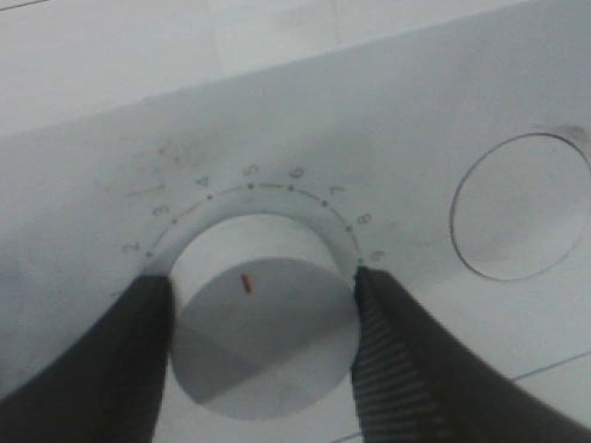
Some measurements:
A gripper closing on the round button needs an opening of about 35 mm.
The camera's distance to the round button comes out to 132 mm.
